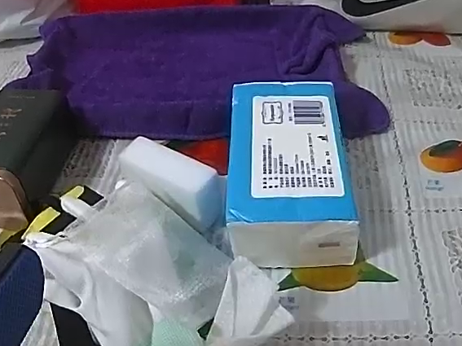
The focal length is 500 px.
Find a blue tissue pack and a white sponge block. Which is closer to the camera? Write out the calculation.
Blue tissue pack: pixel (289, 203), depth ~ 33.2 cm
White sponge block: pixel (176, 177), depth ~ 36.7 cm
Compare the depths: 33.2 < 36.7
Answer: blue tissue pack
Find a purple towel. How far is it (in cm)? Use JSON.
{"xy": [158, 75], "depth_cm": 56.5}
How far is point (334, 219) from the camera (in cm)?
32.3
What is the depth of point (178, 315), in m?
0.288
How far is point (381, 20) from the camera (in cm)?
62.5
